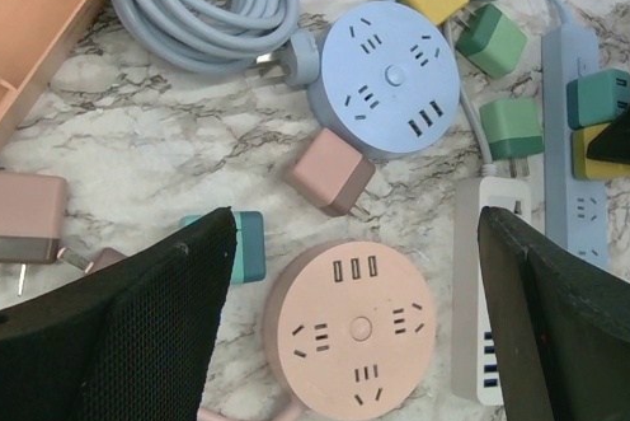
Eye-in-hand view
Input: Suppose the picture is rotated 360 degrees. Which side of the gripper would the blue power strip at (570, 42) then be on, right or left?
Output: Right
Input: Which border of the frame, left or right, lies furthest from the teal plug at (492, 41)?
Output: Left
